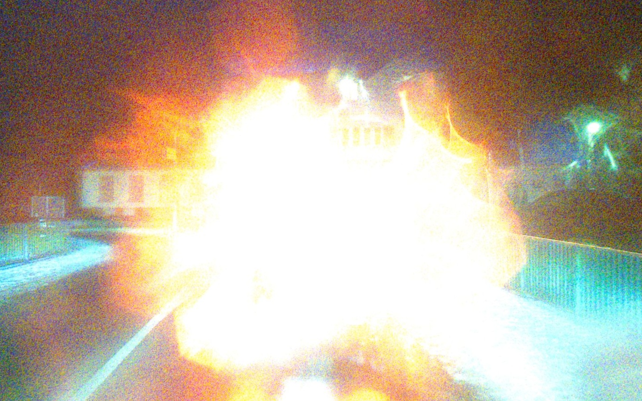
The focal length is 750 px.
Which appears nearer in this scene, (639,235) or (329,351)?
(329,351)

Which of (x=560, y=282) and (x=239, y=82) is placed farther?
(x=239, y=82)

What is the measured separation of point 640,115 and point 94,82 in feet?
202

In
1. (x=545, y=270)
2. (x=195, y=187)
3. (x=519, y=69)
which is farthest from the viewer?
(x=195, y=187)

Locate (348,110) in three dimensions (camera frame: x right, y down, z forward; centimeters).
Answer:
(190, -607, 5355)

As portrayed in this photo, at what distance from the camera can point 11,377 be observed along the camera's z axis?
21.8ft

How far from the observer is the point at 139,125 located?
72.9 metres

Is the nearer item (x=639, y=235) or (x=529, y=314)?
(x=529, y=314)

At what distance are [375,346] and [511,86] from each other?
10322 millimetres

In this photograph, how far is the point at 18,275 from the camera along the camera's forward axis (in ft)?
48.4

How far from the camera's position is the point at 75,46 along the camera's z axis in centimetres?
7832

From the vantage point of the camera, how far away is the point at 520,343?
25.6 ft

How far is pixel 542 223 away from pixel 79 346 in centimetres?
1458

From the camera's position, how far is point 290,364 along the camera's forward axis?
769 centimetres

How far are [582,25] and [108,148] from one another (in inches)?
2389

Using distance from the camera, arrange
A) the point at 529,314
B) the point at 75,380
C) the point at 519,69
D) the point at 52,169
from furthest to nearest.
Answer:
the point at 52,169 > the point at 519,69 > the point at 529,314 > the point at 75,380

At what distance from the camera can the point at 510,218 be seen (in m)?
20.2

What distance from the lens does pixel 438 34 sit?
17844 mm

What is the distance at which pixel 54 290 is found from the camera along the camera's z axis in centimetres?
1361

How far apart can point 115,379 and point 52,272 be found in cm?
995

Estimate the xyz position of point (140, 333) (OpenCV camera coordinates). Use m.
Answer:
(-2.09, 1.47, 8.67)

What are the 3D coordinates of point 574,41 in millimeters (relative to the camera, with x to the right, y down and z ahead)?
(5812, -3465, 17565)

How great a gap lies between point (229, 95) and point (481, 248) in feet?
138
